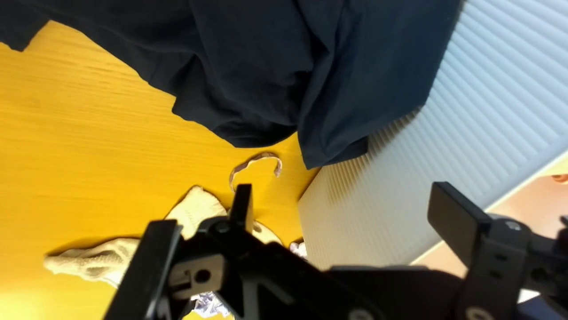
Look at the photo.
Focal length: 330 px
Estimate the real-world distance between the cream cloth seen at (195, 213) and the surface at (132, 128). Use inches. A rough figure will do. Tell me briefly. Straight line: 6 inches.
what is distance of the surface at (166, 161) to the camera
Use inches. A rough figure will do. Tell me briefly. Maybe 13 inches.
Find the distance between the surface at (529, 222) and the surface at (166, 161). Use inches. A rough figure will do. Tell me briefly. Roughly 18 inches in a straight line.
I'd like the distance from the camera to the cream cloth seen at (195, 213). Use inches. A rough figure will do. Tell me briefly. Maybe 16 inches.
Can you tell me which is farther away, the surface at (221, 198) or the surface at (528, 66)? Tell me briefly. the surface at (221, 198)
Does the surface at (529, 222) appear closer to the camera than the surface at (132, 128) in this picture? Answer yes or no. No.
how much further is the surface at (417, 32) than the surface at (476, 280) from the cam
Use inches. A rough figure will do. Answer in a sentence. Depth difference is 6 inches.
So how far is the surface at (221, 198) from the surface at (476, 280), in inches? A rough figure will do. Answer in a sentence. They're about 14 inches apart.
